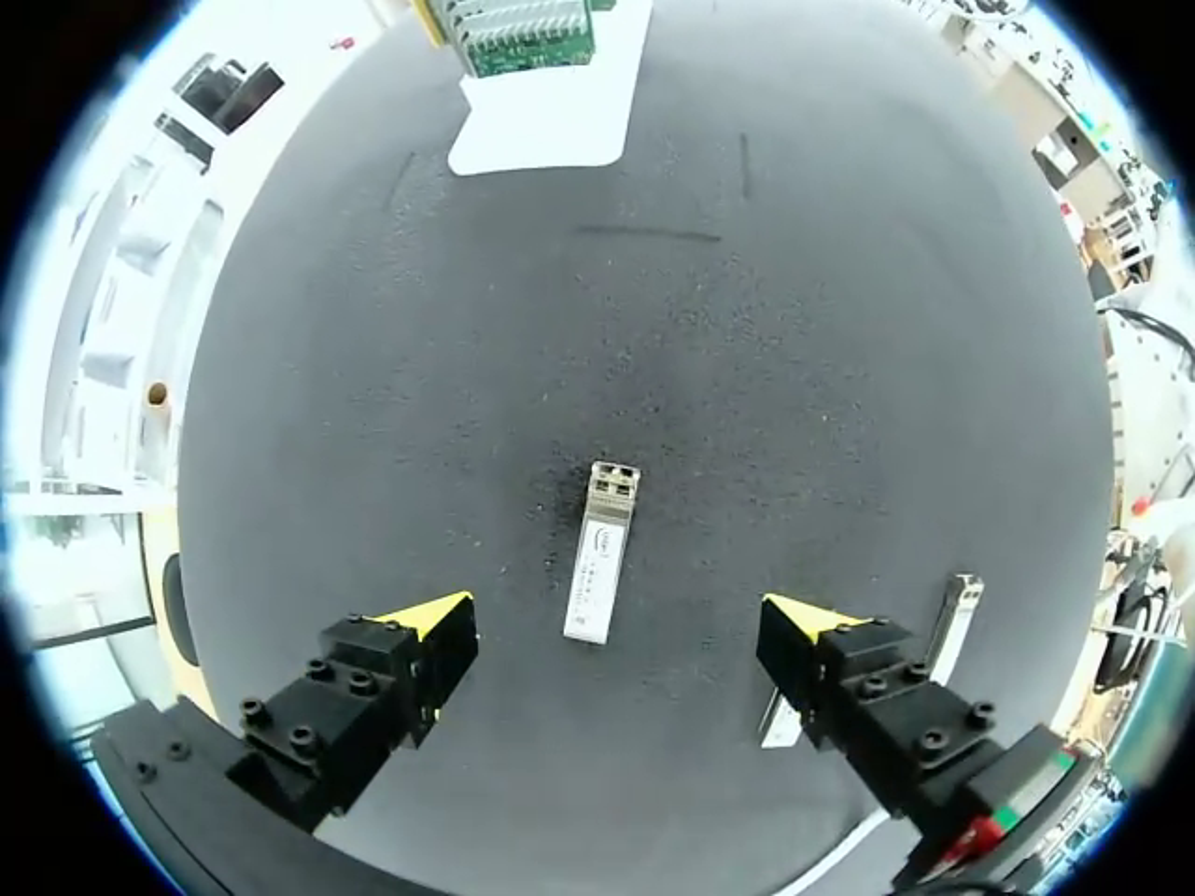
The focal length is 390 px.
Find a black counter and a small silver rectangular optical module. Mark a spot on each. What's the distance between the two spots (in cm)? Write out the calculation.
Black counter: pixel (785, 374), depth ≈ 12.3 cm
Small silver rectangular optical module: pixel (602, 581), depth ≈ 11.7 cm
Gap across the image ≈ 9.1 cm
Depth gap = 12.3 − 11.7 = 0.6 cm
Total distance = √(gap across the image² + depth gap²) = √(9.1² + 0.6²) = 9.1 cm
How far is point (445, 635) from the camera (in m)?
0.08
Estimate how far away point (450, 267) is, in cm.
13.3
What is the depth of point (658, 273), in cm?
12.8
